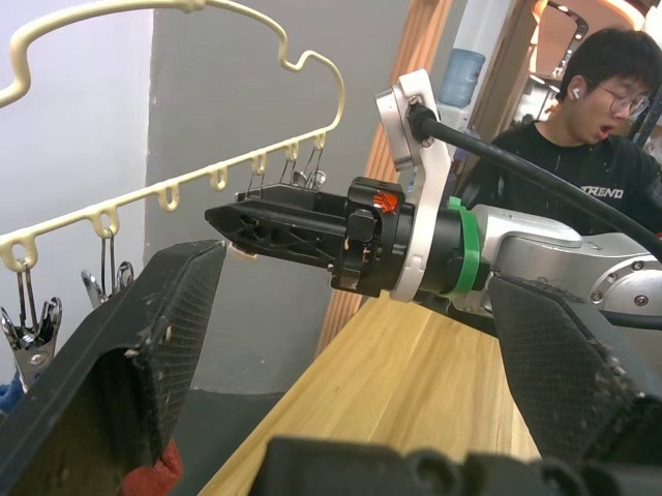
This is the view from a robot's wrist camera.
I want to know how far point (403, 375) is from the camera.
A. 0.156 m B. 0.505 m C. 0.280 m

B. 0.505 m

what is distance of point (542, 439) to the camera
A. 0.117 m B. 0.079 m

B. 0.079 m

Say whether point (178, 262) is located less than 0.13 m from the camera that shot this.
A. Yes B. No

A. Yes

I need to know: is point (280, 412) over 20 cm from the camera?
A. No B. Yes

B. Yes

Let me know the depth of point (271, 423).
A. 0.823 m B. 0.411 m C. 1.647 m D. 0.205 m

B. 0.411 m

